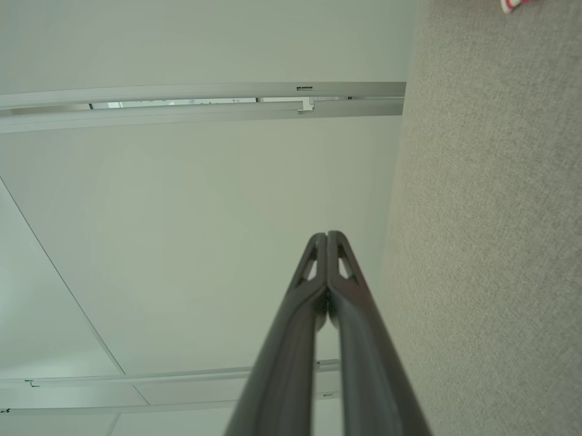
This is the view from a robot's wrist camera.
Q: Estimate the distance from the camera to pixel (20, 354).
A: Around 115.0 centimeters
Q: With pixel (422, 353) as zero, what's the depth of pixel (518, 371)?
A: Around -14.7 centimeters
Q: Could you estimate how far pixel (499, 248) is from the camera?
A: Around 17.9 centimeters
